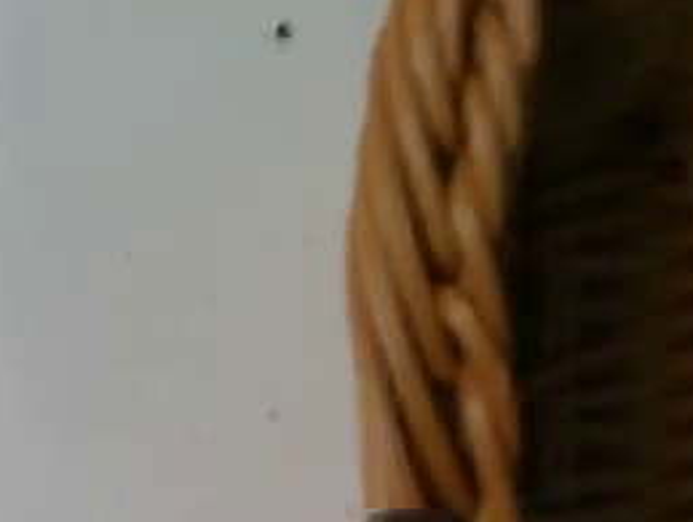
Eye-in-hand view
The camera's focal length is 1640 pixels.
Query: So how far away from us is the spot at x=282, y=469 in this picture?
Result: I'd estimate 9.0 inches.
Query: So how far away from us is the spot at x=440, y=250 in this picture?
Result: I'd estimate 7.1 inches.
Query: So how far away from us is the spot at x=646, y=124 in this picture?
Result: I'd estimate 9.3 inches.
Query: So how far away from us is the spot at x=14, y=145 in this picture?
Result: I'd estimate 8.7 inches.
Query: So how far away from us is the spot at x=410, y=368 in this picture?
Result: I'd estimate 7.0 inches.
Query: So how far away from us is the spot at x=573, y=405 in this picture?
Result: I'd estimate 9.2 inches.
